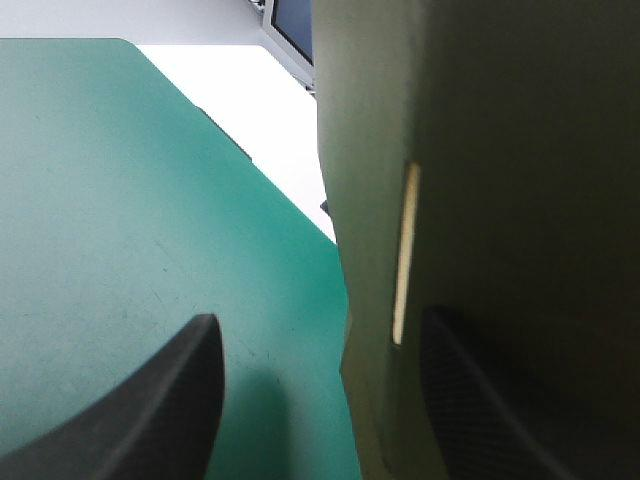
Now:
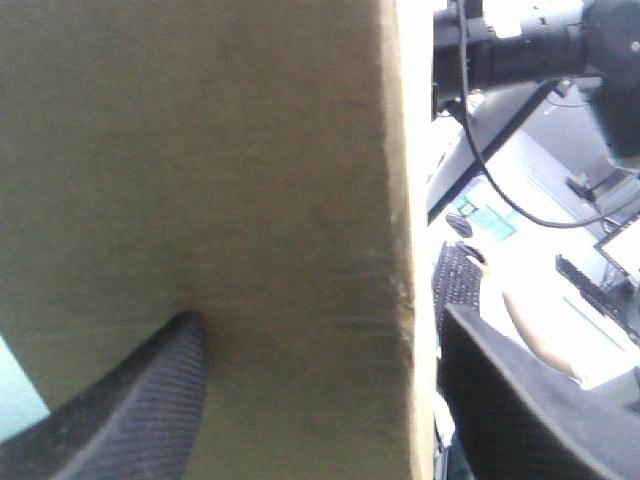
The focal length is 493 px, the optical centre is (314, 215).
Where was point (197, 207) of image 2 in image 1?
moved
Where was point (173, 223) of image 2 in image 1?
moved
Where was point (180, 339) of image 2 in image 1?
on the gripper
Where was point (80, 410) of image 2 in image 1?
on the gripper
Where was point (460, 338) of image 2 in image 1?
on the gripper
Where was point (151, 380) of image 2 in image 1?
on the gripper
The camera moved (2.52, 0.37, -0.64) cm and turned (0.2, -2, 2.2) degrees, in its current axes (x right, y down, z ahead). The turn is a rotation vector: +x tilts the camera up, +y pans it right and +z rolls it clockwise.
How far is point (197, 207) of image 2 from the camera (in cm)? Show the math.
Same point in image 1: it moved, so can't triangulate
Depth by eye: about 10.6 cm
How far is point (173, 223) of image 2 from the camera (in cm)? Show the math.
Same point in image 1: it moved, so can't triangulate
Depth by eye: about 10.9 cm
